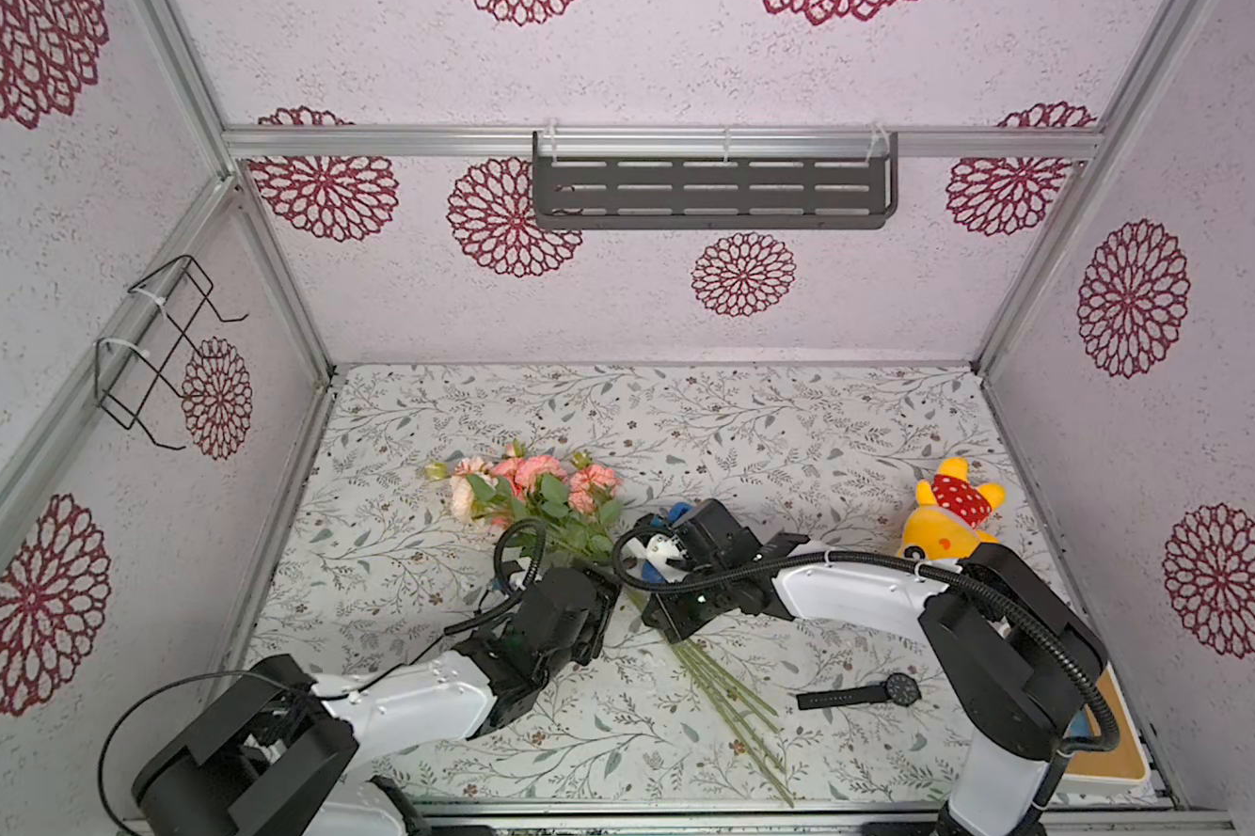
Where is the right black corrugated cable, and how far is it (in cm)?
(940, 567), 54.3 cm
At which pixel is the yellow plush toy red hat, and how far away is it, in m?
(952, 514), 0.964 m
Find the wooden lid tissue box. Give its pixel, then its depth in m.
(1122, 769), 0.765 m
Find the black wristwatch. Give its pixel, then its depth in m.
(905, 689), 0.871 m
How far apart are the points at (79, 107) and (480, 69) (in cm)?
43.4
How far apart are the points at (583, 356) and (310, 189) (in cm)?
50.5
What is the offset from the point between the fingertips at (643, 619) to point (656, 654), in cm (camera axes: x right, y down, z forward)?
1.6, 4.6, 0.2
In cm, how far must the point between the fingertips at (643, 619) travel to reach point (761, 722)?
18.8
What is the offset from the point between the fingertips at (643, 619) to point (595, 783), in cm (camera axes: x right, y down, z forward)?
-5.9, 16.4, -10.0
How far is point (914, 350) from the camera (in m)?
1.27
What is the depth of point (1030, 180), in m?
1.02
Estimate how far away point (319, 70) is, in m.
0.89
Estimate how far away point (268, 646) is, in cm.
91.4
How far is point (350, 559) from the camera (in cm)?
99.7
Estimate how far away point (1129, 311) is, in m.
0.94
